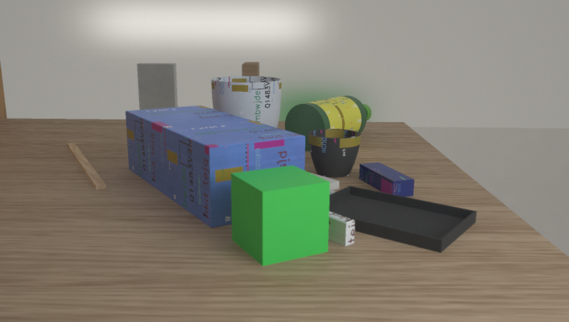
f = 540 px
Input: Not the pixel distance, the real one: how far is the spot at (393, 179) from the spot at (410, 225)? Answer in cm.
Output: 9.7
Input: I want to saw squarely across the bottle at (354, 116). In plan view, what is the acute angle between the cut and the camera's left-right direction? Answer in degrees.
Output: 35
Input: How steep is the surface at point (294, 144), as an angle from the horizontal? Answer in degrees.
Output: 90
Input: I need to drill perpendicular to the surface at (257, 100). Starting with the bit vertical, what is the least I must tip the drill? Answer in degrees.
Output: 88
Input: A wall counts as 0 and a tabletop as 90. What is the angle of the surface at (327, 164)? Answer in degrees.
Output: 18
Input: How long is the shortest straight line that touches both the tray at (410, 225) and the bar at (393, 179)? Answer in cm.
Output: 2.1
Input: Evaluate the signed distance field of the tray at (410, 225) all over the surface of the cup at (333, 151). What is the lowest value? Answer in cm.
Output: 6.5
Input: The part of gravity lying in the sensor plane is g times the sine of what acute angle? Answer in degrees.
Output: 76
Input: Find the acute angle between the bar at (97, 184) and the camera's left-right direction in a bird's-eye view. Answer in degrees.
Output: 62
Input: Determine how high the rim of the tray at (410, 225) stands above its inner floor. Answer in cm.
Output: 0.9
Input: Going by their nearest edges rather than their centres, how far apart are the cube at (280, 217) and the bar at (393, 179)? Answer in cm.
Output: 14.2
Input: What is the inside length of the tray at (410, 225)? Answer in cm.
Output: 13.1
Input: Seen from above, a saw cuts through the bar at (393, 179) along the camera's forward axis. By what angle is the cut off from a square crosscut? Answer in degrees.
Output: 71
